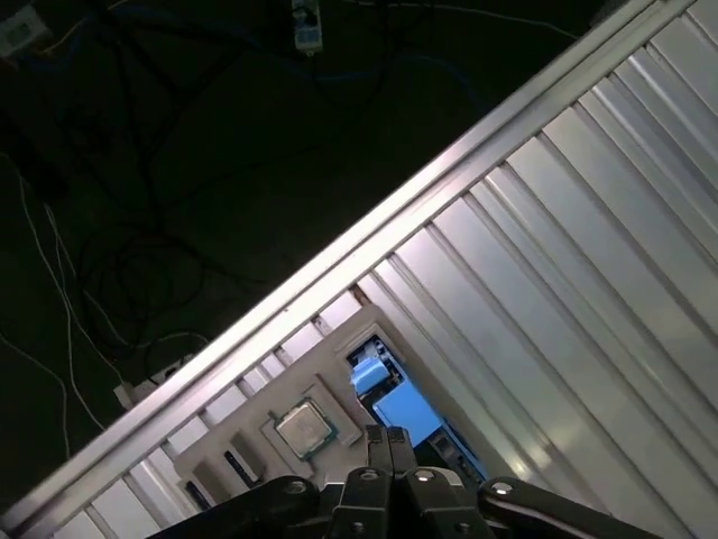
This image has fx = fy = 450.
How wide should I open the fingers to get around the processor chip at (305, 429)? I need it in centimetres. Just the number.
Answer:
3.4
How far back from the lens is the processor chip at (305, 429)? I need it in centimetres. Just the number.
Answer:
33.6
